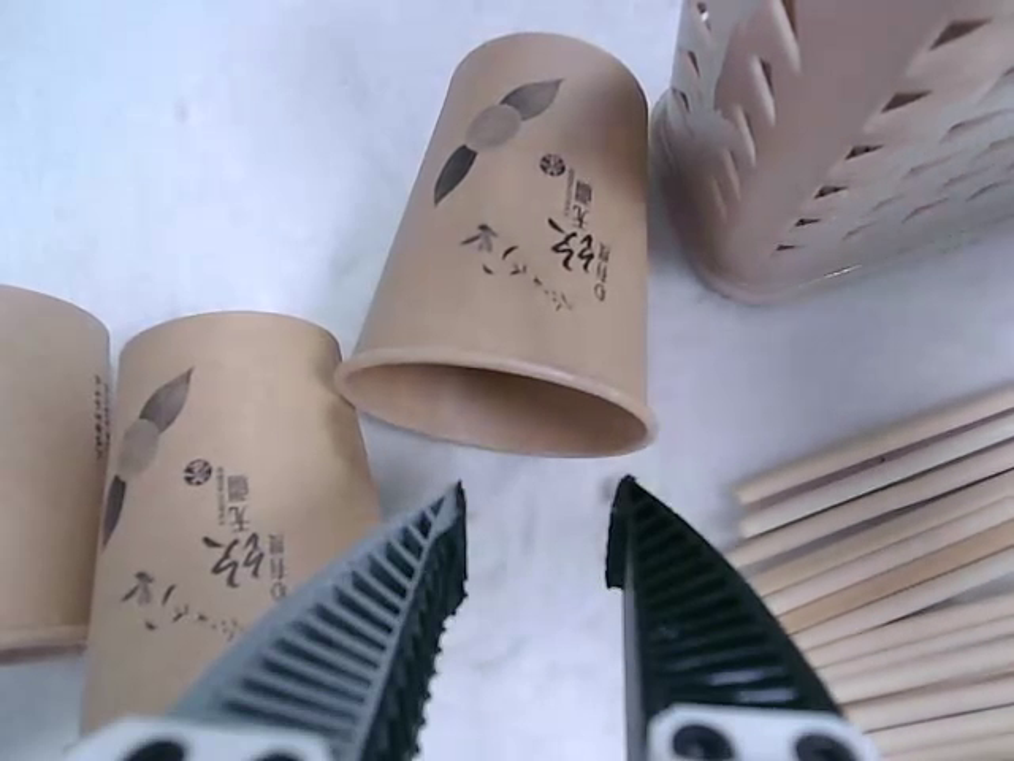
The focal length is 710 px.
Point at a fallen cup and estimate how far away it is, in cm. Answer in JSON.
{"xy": [507, 270], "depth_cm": 13.9}
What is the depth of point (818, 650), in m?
0.179
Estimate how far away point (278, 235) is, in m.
0.221
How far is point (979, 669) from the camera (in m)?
0.173
